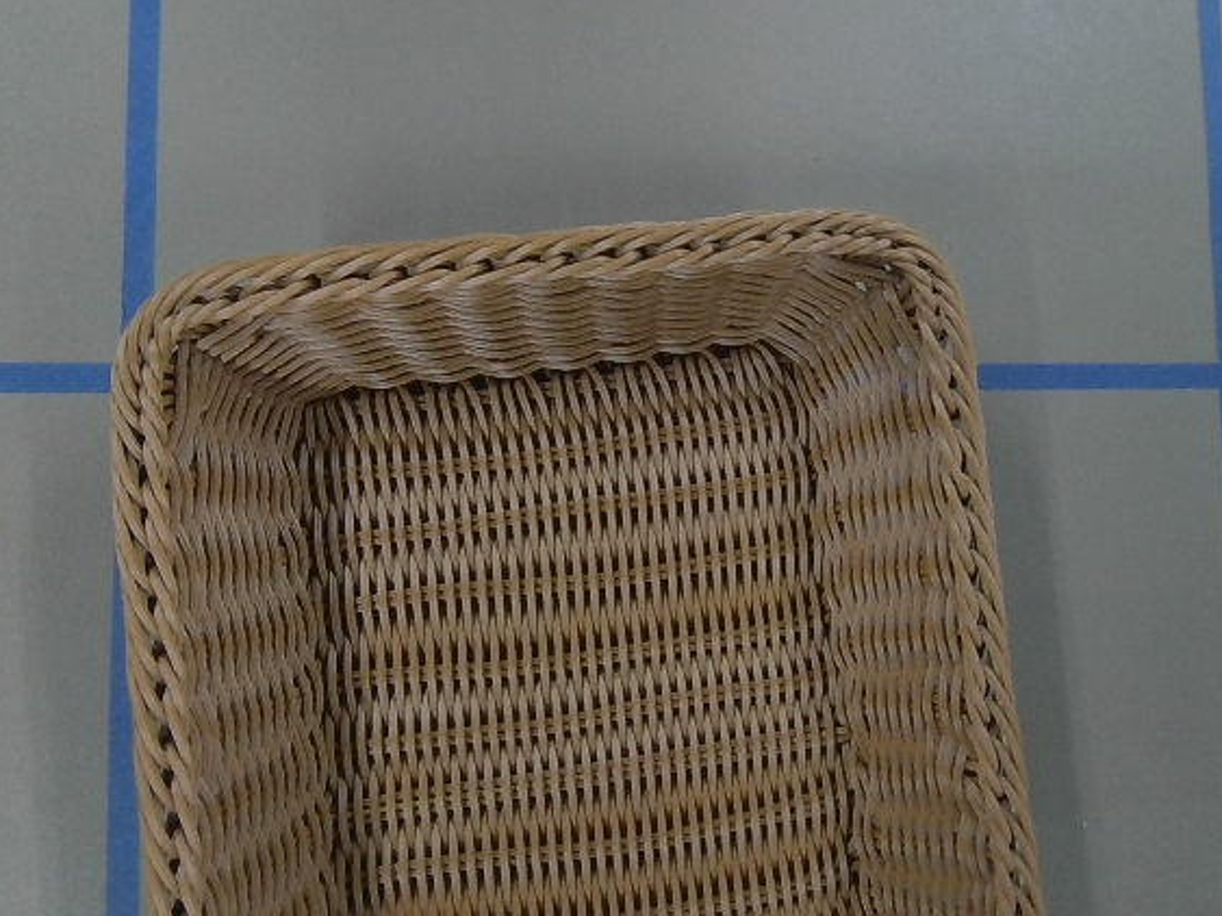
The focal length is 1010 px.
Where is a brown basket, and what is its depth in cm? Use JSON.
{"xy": [563, 569], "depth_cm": 34.1}
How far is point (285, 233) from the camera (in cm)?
35.3
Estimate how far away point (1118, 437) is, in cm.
38.5
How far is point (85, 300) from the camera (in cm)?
34.2
